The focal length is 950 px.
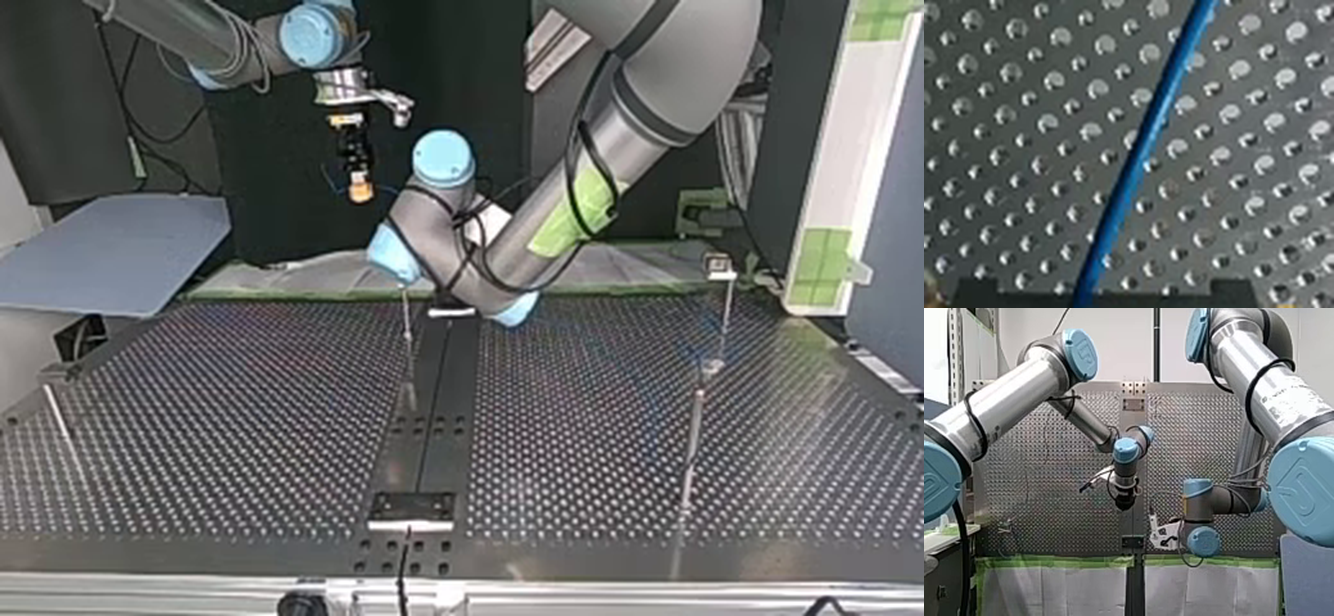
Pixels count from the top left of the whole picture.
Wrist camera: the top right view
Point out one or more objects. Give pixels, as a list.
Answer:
- blue cable (1176, 68)

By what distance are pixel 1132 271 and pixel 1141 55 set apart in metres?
0.103

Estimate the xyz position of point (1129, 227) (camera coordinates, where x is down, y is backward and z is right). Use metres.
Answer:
(0.034, -0.446, 0.000)

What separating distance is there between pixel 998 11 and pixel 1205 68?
0.309 ft

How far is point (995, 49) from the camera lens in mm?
428

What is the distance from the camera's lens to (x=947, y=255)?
1.507ft

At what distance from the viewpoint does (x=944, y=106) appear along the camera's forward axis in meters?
0.437

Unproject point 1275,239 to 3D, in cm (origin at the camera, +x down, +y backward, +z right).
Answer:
(4.0, -44.2, 6.7)

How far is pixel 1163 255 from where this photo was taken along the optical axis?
449 mm

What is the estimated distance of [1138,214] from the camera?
44.4cm

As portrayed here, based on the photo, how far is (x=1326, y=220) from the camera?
1.435ft

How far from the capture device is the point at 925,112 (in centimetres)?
43.9

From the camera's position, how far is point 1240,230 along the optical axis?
1.451 feet
